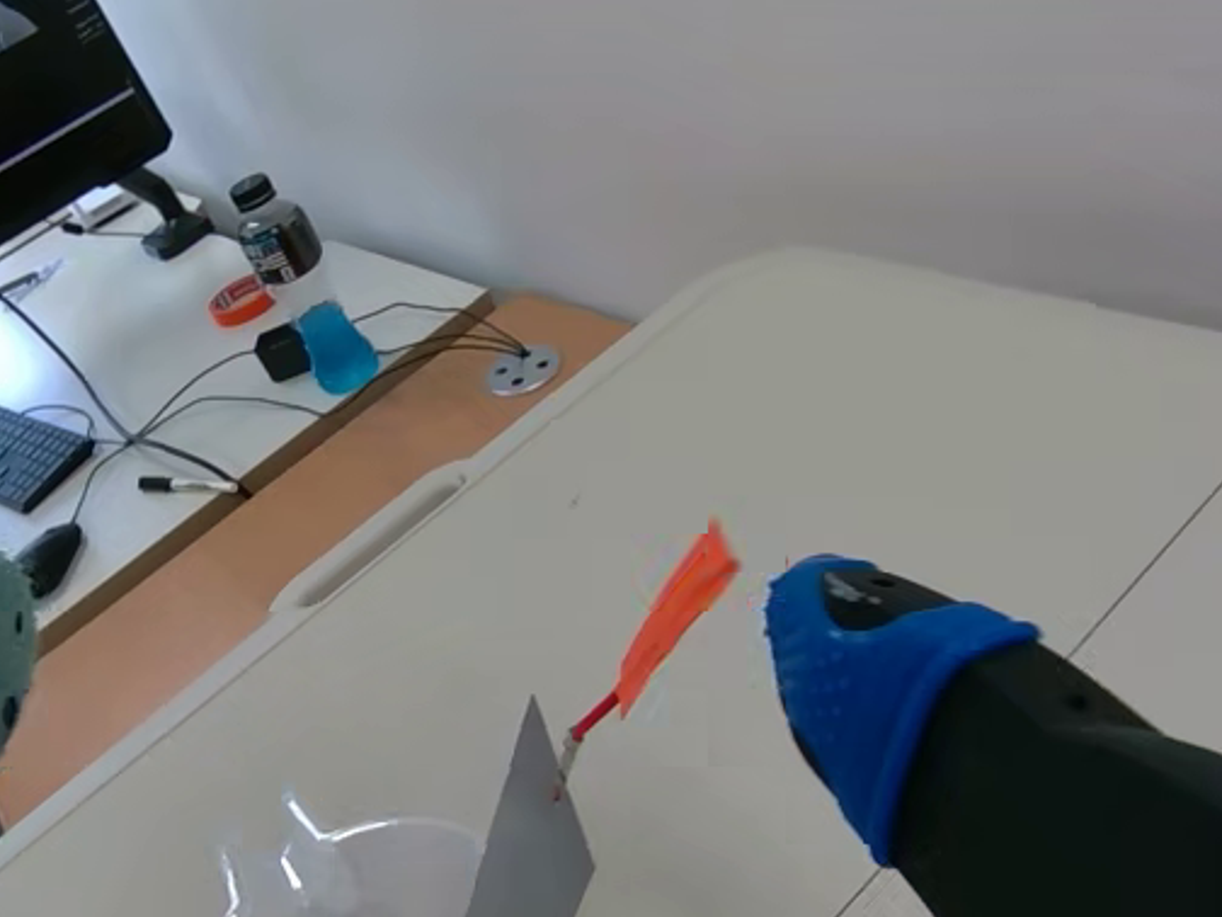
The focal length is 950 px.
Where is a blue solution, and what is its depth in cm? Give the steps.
Pixel: (343, 360)
Endpoints: (311, 308), (360, 389)
Size in pixels = √((360 − 311)² + (389 − 308)²) = 95 px
True size ≈ 9.8 cm
Depth = focal length × true size / size in pixels = 950 × 9.8 / 95 = 98.0 cm
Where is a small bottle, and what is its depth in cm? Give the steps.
Pixel: (277, 238)
Endpoints: (248, 177), (354, 389)
Size in pixels = √((354 − 248)² + (389 − 177)²) = 237 px
True size ≈ 23.4 cm
Depth = focal length × true size / size in pixels = 950 × 23.4 / 237 = 93.8 cm
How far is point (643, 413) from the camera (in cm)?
45.8
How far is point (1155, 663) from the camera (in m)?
0.29
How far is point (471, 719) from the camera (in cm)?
36.8
